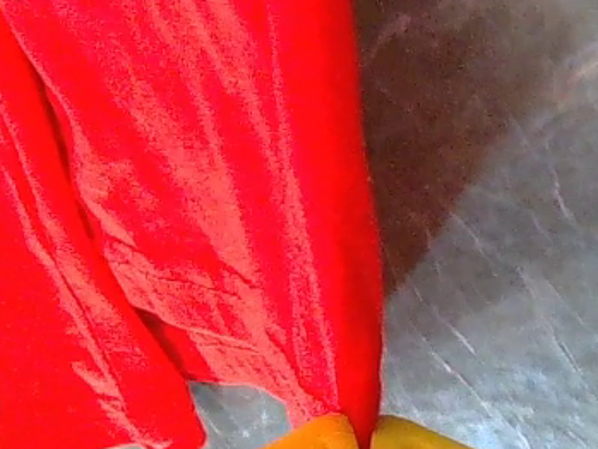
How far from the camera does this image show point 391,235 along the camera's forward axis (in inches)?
5.10

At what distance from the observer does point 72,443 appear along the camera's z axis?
23.0 cm

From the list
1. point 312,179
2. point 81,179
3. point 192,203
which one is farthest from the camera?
point 81,179

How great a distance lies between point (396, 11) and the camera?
10.4cm

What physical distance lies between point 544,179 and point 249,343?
3.47 inches

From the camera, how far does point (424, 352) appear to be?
0.459 feet

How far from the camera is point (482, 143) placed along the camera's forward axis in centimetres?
10.5

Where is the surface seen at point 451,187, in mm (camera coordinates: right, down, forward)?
(26, -6, 114)

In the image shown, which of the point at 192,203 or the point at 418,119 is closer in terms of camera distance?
the point at 418,119

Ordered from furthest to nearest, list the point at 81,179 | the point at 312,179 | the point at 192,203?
the point at 81,179
the point at 192,203
the point at 312,179

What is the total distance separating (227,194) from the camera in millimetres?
141

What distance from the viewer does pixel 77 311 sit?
20.3cm

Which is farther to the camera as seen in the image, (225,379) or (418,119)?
(225,379)

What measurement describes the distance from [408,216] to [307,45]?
4.1 cm

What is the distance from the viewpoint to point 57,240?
0.625 feet

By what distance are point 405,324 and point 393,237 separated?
0.02 meters

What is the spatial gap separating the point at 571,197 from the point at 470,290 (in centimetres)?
3.1

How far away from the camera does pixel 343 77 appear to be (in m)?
0.10

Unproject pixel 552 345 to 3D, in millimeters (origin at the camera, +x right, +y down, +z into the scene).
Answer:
(45, 21, 115)

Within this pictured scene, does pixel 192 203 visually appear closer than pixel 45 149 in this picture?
Yes

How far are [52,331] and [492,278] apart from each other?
14.9 cm

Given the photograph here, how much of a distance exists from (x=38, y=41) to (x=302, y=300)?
0.09 meters

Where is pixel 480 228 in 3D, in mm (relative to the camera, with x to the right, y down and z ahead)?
(31, 1, 114)
